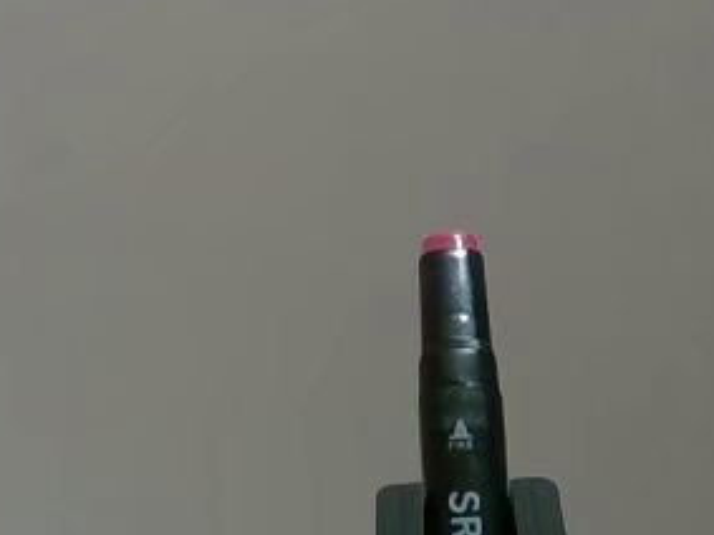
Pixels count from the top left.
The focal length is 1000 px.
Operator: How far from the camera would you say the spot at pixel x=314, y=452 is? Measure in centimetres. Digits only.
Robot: 33.0
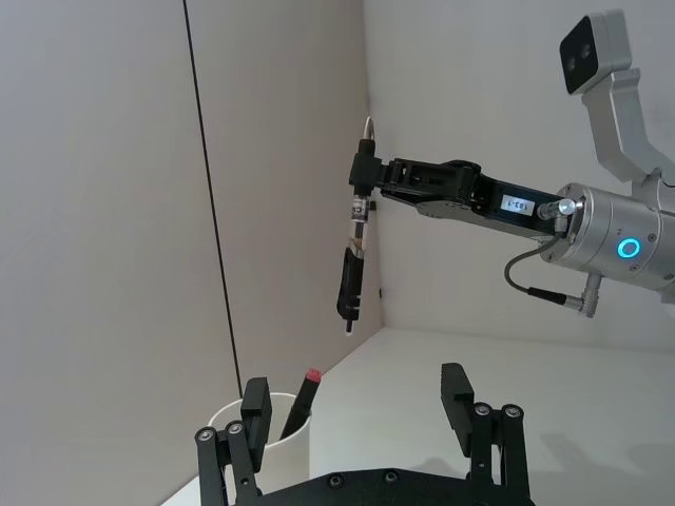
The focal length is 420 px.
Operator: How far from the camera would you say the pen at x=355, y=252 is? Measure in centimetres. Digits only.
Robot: 29.9
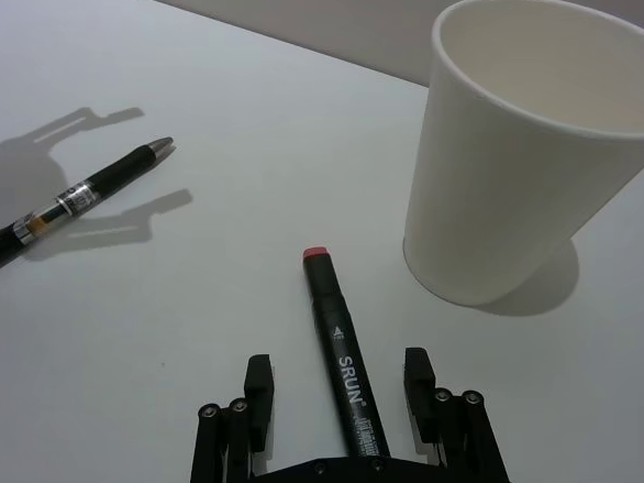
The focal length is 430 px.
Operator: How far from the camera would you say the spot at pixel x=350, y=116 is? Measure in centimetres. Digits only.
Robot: 30.5
